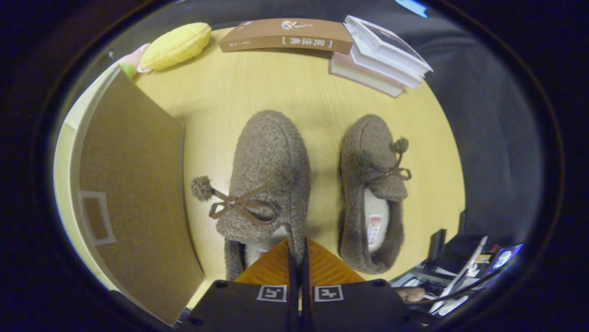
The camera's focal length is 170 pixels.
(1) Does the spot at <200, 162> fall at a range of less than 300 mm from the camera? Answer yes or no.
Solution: Yes.
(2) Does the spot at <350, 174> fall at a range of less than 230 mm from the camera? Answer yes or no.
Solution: Yes.
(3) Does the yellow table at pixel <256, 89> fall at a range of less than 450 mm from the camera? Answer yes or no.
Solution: Yes.
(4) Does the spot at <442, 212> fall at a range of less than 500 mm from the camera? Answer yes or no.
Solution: Yes.
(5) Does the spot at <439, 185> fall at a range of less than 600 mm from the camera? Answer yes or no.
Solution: Yes.
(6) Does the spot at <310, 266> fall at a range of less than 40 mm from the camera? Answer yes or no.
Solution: No.
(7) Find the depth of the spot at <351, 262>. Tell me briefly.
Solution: The spot at <351, 262> has a depth from the camera of 149 mm.
